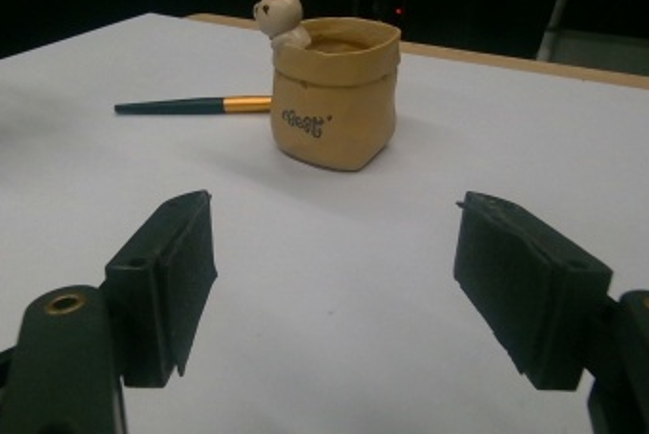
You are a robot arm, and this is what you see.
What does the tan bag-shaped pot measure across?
0.074 metres wide.

